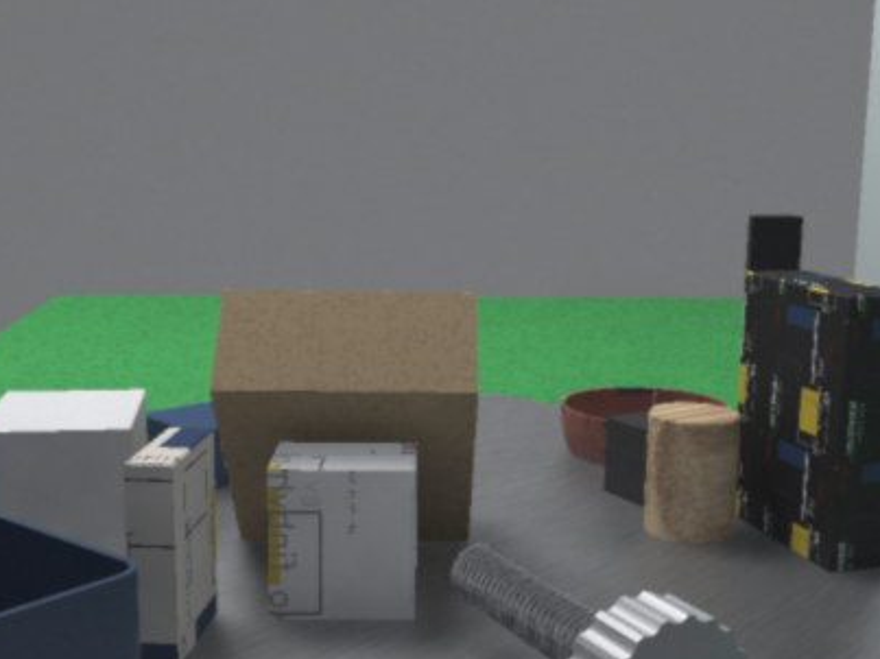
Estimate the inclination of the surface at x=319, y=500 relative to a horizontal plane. 90°.
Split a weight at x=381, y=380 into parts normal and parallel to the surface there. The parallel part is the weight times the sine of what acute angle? 42°.
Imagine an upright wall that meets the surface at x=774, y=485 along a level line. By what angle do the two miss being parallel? 0°.
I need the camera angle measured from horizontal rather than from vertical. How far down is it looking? 9°.
